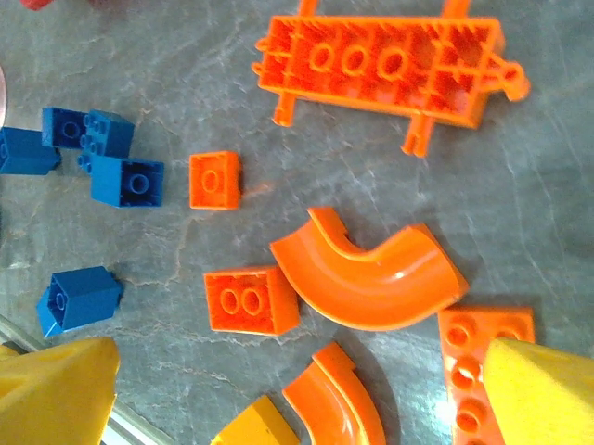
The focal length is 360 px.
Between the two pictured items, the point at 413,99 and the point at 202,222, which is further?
the point at 202,222

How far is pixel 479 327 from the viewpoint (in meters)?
0.132

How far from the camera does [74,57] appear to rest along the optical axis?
1.067 feet

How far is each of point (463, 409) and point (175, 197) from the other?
0.205 metres

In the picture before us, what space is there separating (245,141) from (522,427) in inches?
6.97

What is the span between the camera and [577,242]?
0.398 feet

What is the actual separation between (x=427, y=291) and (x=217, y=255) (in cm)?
13.4

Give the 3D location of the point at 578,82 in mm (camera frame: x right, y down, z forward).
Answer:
(92, -46, 119)

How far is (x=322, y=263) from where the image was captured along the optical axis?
0.168 metres

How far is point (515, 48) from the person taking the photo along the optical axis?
5.08 inches

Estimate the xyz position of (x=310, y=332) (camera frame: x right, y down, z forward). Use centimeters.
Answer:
(0.5, 5.9, 18.8)

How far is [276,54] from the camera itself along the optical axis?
0.163 meters

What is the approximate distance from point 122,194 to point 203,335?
0.108 m

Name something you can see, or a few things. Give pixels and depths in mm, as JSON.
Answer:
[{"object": "studded orange brick", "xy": [473, 348], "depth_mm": 132}]

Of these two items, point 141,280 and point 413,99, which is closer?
point 413,99

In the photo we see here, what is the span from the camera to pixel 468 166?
14.0 centimetres

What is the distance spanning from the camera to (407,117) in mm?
153
